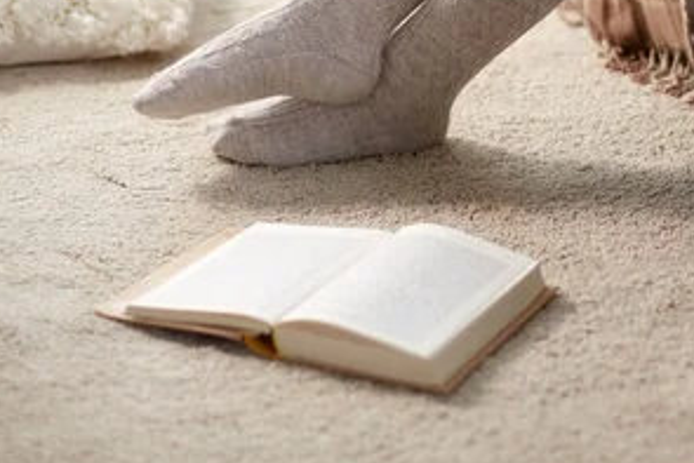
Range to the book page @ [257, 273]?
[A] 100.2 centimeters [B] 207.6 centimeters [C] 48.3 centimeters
B
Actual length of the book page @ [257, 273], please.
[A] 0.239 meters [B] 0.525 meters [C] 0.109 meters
A
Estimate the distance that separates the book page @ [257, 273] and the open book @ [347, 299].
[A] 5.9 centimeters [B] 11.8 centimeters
B
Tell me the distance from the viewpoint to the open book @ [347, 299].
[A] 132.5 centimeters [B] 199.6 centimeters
B
